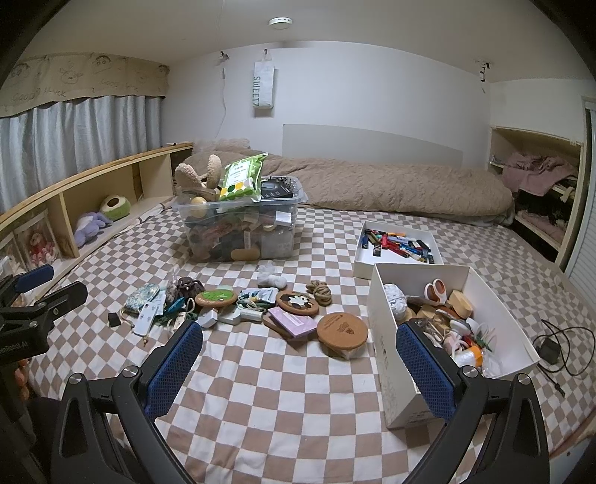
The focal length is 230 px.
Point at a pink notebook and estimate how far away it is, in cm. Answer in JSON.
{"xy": [298, 326], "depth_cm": 41.6}
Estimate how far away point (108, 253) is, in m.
0.625
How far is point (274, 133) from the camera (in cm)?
122.8
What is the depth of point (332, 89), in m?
1.056
